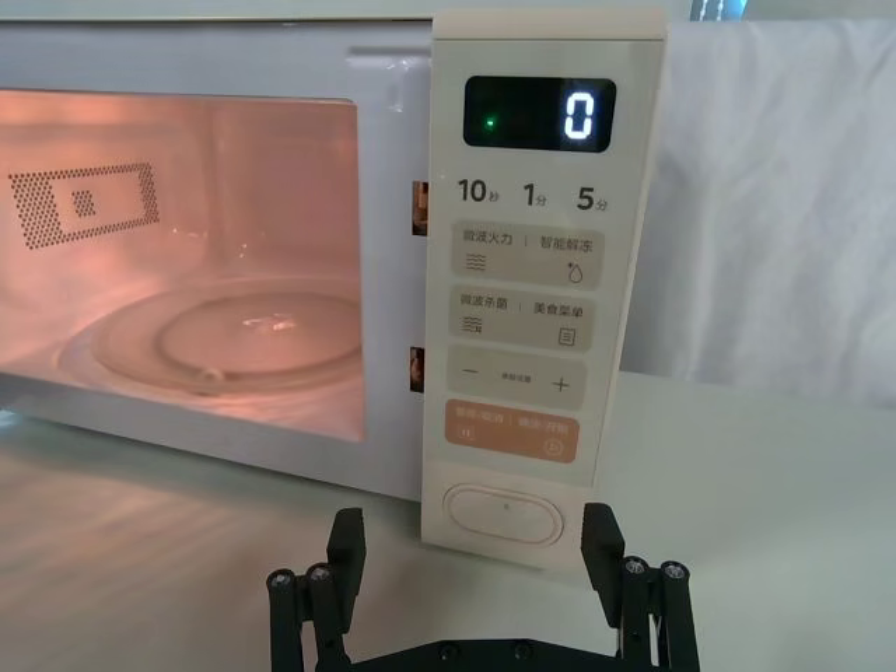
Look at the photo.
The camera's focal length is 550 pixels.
| the button located at [501, 514] tip-to-tip length | 5.7 cm. |
| the display located at [539, 115] width, estimated | 2.4 cm. |
| nearer the camera, the display located at [539, 115] or the orange key located at [511, 433] | The display. |
| the display located at [539, 115] length estimate | 5.3 cm. |
